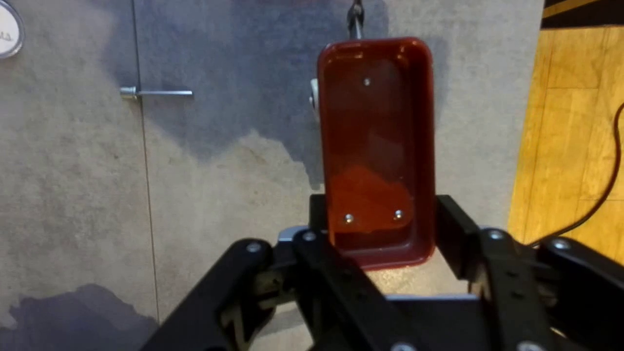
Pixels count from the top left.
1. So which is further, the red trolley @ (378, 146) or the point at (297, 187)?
point at (297, 187)
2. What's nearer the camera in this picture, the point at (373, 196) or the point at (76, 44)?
point at (373, 196)
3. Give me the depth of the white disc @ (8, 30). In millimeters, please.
193
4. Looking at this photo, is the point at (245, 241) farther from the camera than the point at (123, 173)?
No
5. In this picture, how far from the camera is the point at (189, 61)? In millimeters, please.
199
